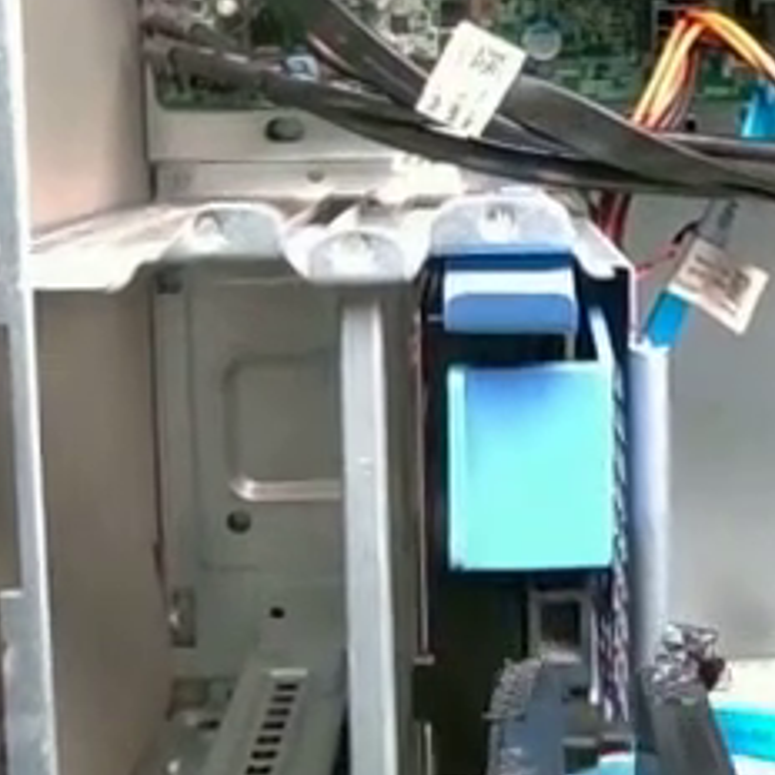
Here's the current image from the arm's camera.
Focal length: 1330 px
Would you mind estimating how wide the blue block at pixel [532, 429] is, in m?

My estimate is 0.021 m.

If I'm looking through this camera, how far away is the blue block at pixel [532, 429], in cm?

Roughly 16.7 cm from the viewpoint.

